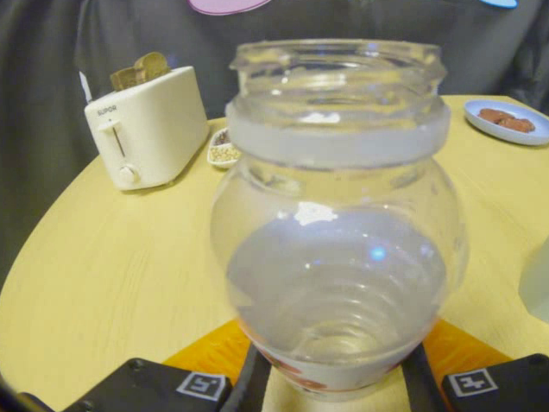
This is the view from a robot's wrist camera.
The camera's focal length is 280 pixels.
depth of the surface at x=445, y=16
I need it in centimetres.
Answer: Approx. 51.6 centimetres
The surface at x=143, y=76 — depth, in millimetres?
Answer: Approx. 352 millimetres
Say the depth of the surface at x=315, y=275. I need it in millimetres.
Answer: Approx. 66 millimetres
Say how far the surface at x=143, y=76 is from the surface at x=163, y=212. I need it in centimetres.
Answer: Approx. 23.5 centimetres
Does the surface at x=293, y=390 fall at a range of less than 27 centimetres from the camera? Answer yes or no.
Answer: Yes
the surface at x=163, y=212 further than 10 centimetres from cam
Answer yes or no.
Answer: Yes
